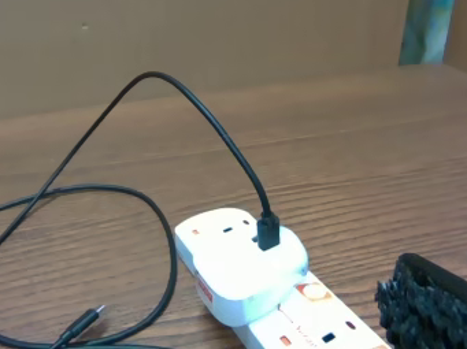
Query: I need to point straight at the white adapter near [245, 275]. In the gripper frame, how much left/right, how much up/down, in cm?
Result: Right: 4.0 cm, down: 12.8 cm
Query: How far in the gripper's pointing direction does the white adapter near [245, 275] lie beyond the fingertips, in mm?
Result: 129 mm
